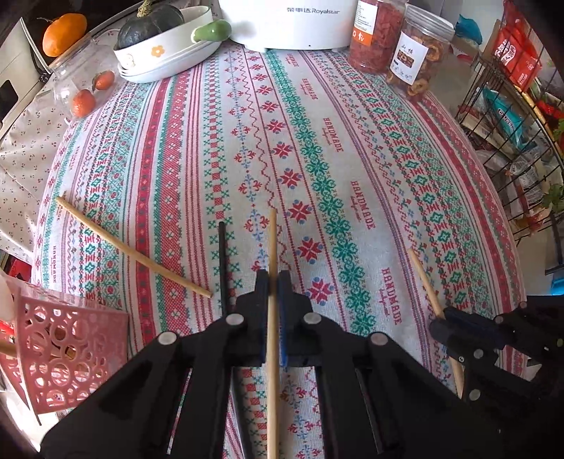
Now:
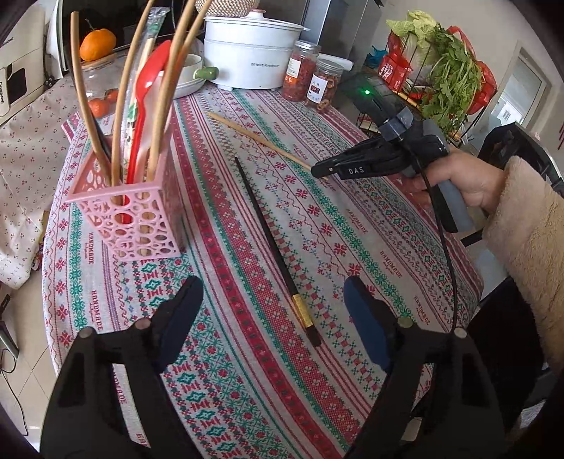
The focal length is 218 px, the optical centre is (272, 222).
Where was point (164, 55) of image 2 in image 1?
moved
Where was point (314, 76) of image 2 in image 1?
[404, 35]
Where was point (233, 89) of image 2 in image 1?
[267, 50]
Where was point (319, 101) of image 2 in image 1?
[412, 81]
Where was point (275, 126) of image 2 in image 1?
[326, 128]
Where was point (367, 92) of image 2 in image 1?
moved
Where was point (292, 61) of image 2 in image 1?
[361, 5]
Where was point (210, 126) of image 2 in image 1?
[203, 132]
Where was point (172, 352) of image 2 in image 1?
on the gripper
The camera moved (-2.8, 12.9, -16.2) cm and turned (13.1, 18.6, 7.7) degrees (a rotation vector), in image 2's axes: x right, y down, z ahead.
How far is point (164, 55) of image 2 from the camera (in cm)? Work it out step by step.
Same point in image 1: it moved, so can't triangulate
Depth ≈ 9.0 cm
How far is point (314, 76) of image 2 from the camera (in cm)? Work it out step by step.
Same point in image 1: (404, 35)
Lens distortion: too large to triangulate
Depth ≈ 37.4 cm
